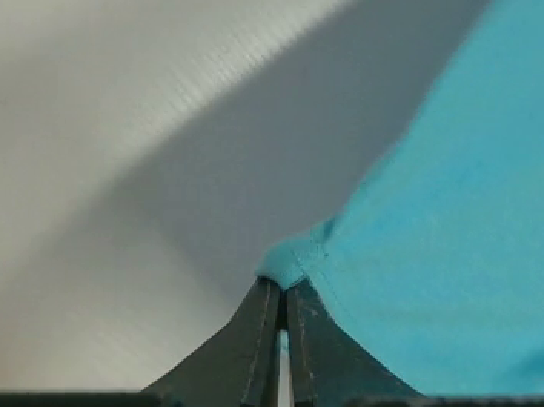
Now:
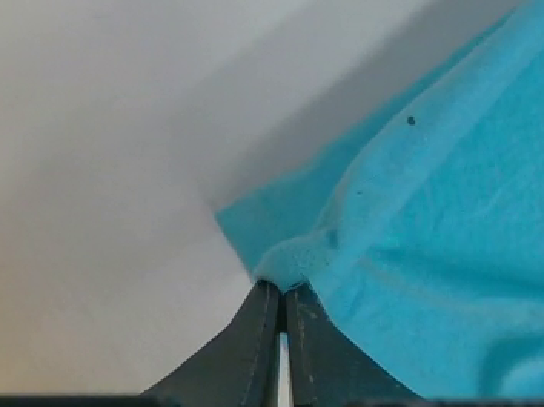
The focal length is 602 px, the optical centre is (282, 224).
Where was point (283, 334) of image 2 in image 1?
on the gripper
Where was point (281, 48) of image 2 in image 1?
out of view
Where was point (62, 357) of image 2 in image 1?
out of view
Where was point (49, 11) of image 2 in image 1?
out of view
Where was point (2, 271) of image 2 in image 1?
out of view
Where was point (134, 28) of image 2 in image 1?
out of view
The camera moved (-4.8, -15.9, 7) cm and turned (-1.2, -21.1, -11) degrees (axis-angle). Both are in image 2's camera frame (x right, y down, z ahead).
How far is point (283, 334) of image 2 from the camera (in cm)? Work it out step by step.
Match in image 1: it moves with the camera, so can't triangulate
Depth by eye ≈ 10.7 cm
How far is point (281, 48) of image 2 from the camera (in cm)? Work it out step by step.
Match in image 1: out of view, so can't triangulate
Depth by eye ≈ 21.8 cm
